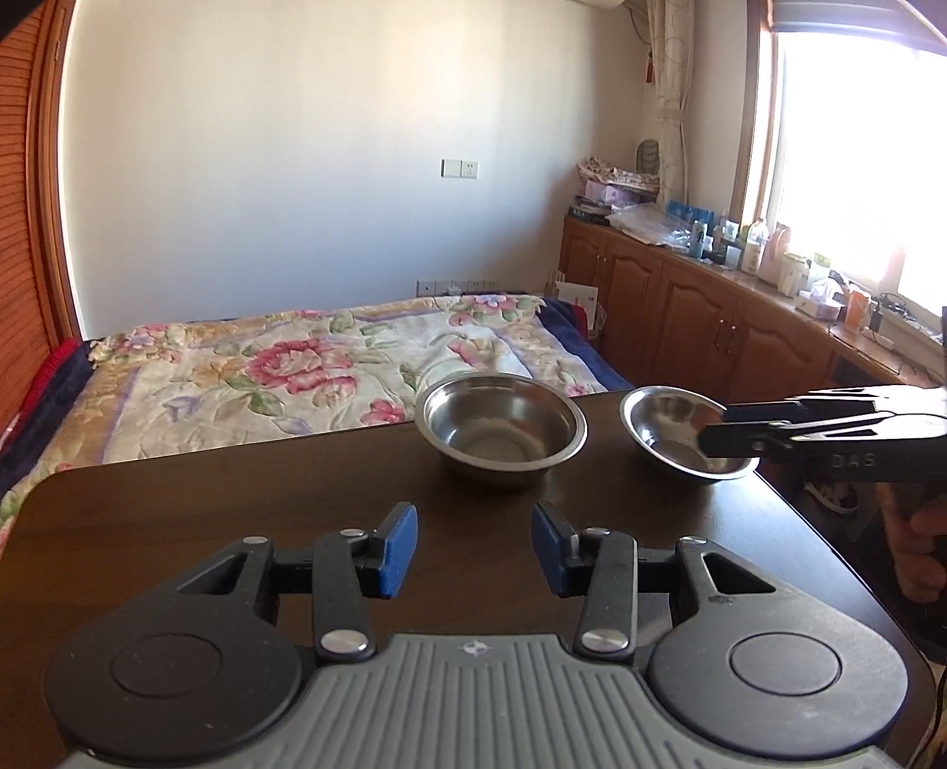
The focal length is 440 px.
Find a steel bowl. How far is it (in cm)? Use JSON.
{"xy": [498, 428], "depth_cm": 37.9}
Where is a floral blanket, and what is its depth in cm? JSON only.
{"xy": [176, 388], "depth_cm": 85.6}
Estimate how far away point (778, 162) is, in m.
1.356
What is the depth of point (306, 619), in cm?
21.9
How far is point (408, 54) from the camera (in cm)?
145.9
